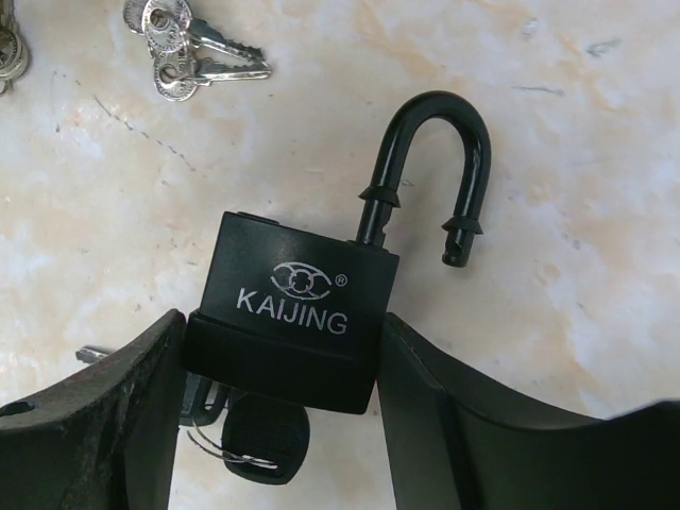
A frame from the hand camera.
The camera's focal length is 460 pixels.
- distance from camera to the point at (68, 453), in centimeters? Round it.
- ~6 cm.
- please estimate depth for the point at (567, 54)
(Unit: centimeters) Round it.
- ~17 cm.
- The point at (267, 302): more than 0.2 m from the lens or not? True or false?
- False.
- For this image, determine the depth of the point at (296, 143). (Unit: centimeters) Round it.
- ~17 cm.
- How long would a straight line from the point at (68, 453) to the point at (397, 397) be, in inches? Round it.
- ~3 in.
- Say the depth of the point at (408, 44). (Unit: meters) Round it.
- ~0.17 m.
